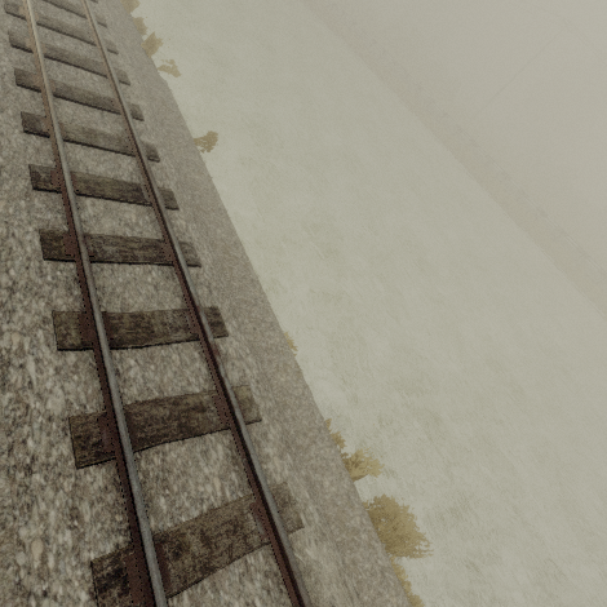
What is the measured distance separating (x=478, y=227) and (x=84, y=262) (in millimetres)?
23259

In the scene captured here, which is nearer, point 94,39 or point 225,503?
point 225,503

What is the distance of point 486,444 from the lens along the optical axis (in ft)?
36.9

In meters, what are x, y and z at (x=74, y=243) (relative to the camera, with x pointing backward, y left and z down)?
(-5.70, 3.35, -0.88)

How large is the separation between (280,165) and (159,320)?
404 inches

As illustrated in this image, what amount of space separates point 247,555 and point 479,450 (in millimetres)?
7866

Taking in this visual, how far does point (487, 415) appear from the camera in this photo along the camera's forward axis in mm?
12226

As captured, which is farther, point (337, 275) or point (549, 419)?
point (549, 419)

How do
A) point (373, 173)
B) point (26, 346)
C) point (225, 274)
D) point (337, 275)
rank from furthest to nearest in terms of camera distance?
point (373, 173)
point (337, 275)
point (225, 274)
point (26, 346)

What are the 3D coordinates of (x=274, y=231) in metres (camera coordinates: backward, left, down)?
(-11.73, 0.87, -2.09)

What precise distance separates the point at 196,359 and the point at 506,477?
8.76 metres

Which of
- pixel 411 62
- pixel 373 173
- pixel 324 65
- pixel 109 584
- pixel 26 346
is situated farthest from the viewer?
pixel 411 62

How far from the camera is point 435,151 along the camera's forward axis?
31.0 meters

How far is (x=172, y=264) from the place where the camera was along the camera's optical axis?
669 cm

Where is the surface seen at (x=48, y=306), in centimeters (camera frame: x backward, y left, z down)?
(-502, 327, 3)

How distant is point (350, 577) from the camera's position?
5685 mm

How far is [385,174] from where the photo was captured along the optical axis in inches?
818

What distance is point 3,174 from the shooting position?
5762 millimetres

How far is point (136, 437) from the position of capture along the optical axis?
15.6ft

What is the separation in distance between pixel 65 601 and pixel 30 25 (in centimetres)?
1062

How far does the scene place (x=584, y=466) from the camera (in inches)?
532

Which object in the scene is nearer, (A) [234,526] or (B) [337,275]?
(A) [234,526]
